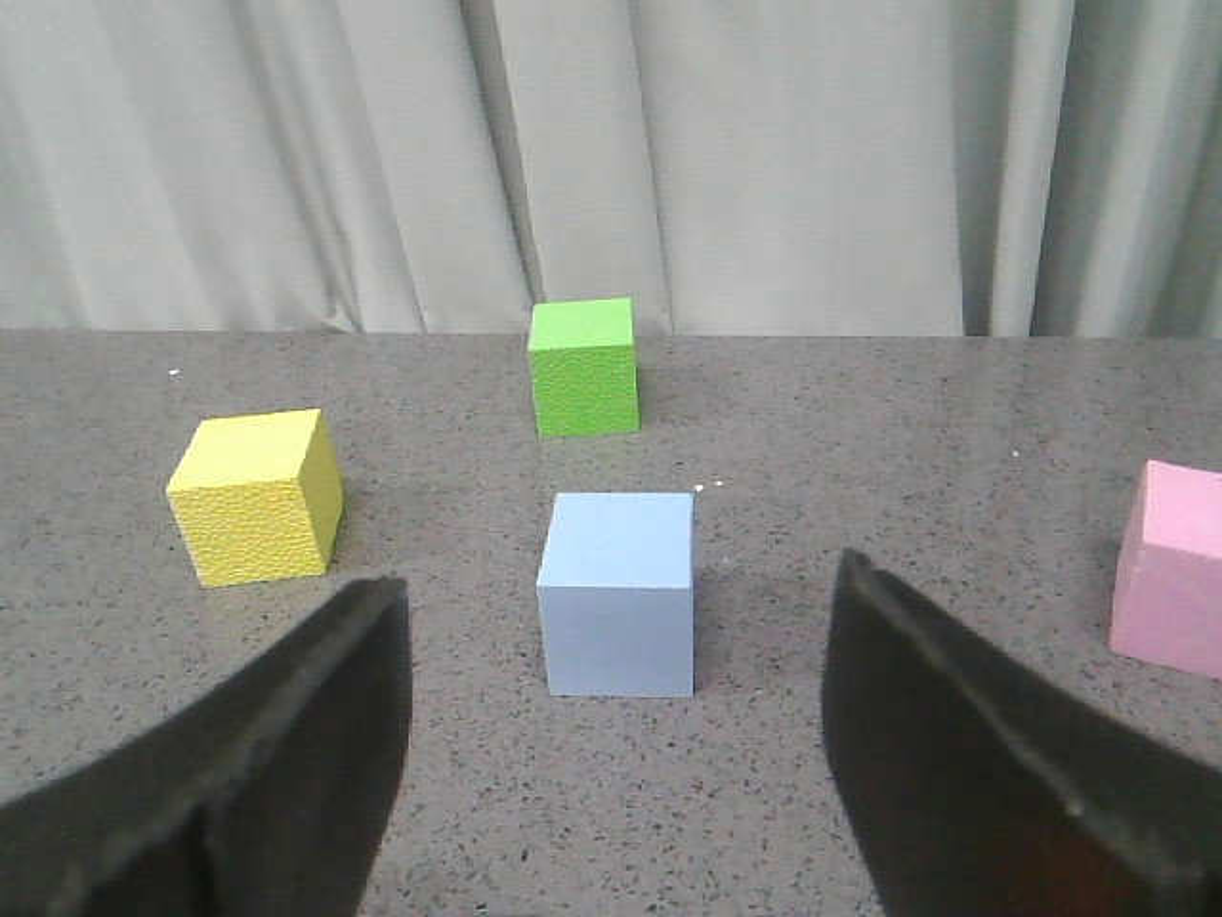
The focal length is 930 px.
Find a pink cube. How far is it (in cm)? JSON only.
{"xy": [1175, 595], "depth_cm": 36.4}
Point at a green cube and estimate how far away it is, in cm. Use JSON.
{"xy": [583, 367], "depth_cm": 53.4}
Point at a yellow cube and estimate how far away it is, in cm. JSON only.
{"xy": [258, 497], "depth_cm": 44.0}
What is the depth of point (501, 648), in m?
0.42
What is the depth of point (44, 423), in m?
0.61
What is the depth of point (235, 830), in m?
0.07
